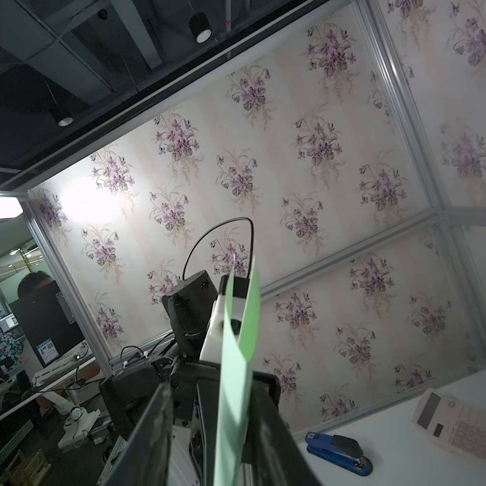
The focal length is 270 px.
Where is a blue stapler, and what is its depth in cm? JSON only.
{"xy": [338, 449], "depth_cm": 64.4}
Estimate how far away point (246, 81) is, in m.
0.733
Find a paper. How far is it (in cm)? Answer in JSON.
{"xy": [225, 468], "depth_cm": 8.4}
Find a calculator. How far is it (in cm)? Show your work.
Position in the image: (468, 431)
Edge pixels: (454, 452), (474, 407)
Size in pixels = √((474 − 454)² + (452 − 407)²) = 49 px
True size ≈ 10.9 cm
Distance from the camera = focal length × true size / size in pixels = 270 × 10.9 / 49 = 60.1 cm
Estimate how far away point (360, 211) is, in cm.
75.8
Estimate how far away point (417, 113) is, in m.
0.680
